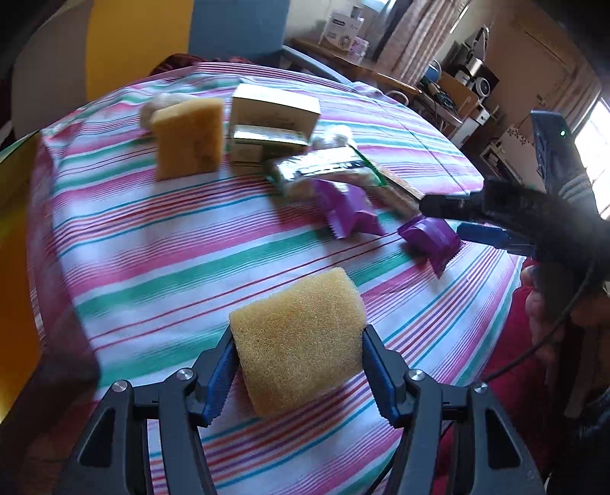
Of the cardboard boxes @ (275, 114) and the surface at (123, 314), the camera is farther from the cardboard boxes @ (275, 114).
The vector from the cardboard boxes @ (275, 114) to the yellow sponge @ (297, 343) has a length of 0.222 metres.
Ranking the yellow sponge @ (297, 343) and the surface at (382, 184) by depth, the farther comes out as the surface at (382, 184).
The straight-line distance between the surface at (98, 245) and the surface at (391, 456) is 0.260 metres.
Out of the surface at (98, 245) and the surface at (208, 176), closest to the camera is the surface at (98, 245).
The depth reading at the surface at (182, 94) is 0.184 metres.
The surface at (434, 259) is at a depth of 0.193 metres.
